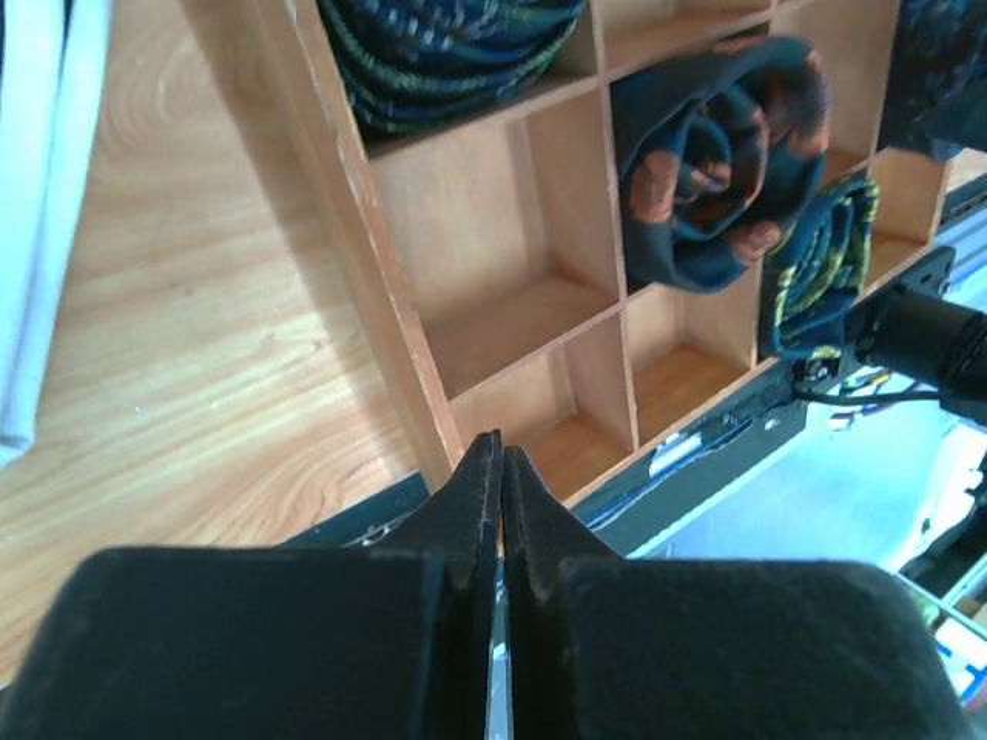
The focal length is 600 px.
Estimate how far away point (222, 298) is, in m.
0.195
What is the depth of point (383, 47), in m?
0.150
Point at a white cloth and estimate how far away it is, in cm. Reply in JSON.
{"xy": [53, 70], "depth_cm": 14.5}
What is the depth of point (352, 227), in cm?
17.8
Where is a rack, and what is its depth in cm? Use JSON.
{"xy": [474, 230], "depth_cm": 23.6}
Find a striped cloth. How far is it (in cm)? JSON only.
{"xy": [818, 270], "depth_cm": 32.2}
